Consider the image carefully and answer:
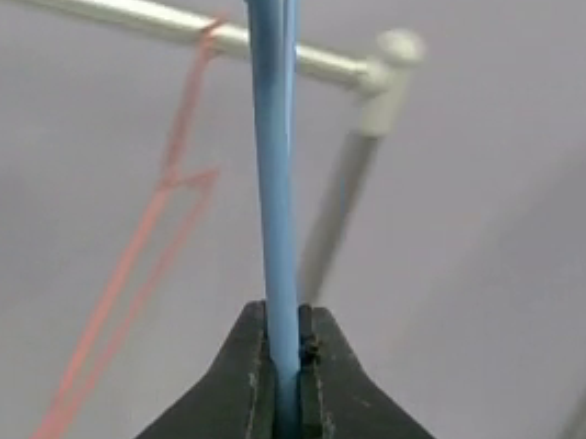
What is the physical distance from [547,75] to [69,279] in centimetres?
49.3

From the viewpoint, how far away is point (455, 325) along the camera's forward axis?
96.3cm

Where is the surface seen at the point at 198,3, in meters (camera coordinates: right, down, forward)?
(-0.073, -0.167, 0.664)

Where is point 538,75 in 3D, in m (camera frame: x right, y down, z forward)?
(0.239, -0.140, 0.827)

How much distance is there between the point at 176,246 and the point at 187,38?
0.335 meters

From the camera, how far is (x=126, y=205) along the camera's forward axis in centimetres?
75.1

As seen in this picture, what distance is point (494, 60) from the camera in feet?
2.628

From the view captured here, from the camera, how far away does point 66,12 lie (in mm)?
452

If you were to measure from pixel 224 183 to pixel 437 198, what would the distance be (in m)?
0.227

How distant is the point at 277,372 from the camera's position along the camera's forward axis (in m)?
0.117

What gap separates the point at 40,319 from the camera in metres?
0.779

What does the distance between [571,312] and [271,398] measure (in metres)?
0.978

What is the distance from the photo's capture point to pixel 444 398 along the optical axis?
1.017 m

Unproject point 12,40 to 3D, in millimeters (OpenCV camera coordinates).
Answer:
(-212, -135, 649)

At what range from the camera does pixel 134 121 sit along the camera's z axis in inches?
28.17

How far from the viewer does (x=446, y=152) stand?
2.749 ft
